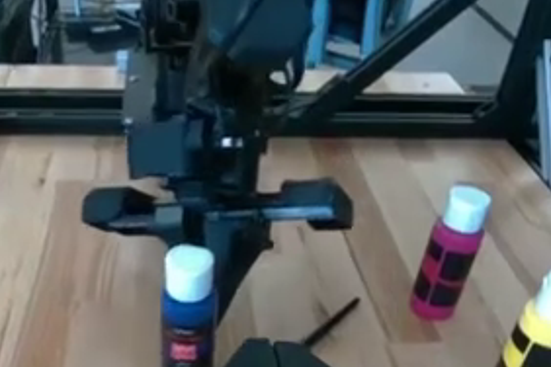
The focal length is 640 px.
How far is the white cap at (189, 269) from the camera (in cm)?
36.1
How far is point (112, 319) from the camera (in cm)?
45.4
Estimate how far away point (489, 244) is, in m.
0.544
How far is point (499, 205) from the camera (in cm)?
59.2
